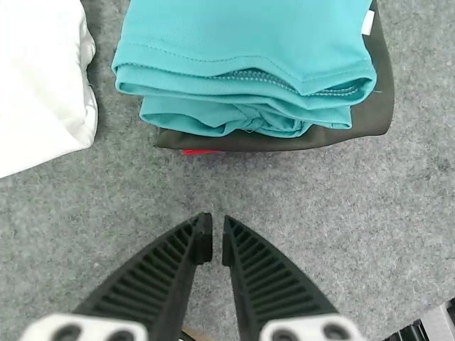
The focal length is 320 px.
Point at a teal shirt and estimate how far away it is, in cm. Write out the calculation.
Pixel: (272, 67)
Endpoints: (112, 68), (373, 68)
Size in the image = 373 - 112 = 261 px
Actual size ≈ 14.3 cm
Distance = focal length · actual size / size in the image = 320 · 14.3 / 261 = 17.5 cm
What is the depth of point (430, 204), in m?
0.268
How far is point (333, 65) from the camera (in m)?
0.188
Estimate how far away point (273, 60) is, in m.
0.180
